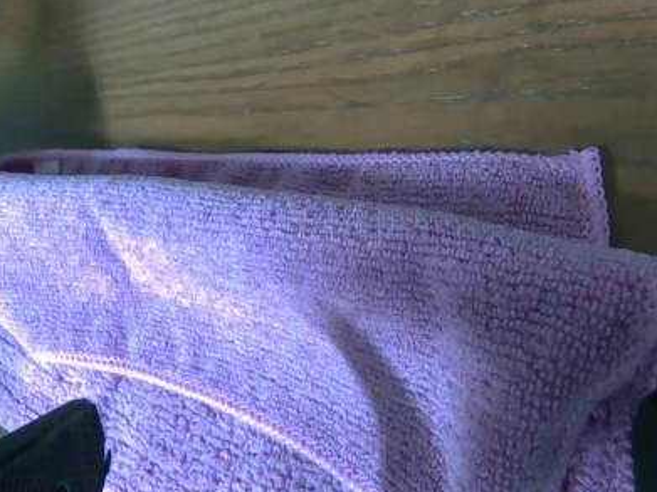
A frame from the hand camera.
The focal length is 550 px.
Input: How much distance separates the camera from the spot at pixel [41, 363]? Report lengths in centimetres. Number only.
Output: 19.6
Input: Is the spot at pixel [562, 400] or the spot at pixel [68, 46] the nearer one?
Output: spot at pixel [562, 400]
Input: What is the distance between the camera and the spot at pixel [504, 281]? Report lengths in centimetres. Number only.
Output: 9.3
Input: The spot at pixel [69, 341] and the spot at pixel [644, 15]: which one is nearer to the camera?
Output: spot at pixel [644, 15]
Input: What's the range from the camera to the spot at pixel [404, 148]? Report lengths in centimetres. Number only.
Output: 14.5
